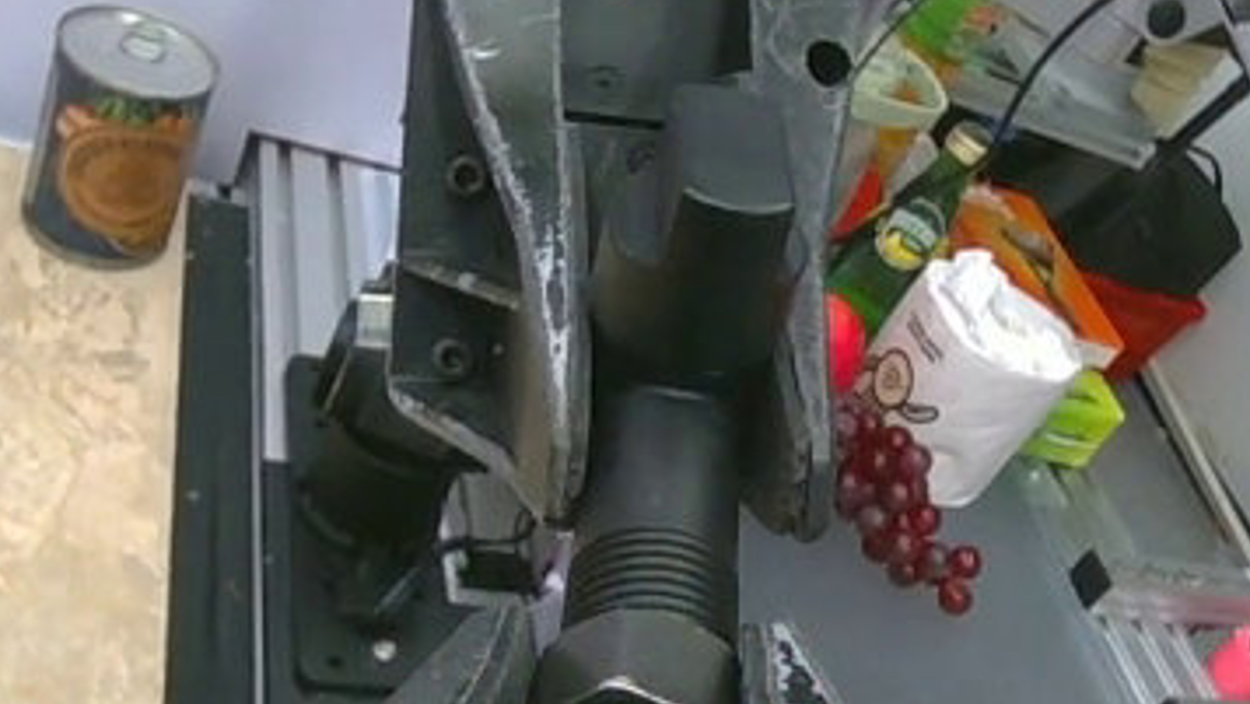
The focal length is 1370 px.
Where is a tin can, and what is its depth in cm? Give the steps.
Pixel: (134, 75)
Edges: (94, 259), (144, 16)
Span in the image = √((144 − 94)² + (259 − 16)²) = 248 px
Actual span ≈ 12.3 cm
Depth = focal length × actual span / span in the image = 1370 × 12.3 / 248 = 67.9 cm
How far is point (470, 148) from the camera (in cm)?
21.7
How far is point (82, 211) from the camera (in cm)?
66.7
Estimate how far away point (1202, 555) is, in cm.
258.8
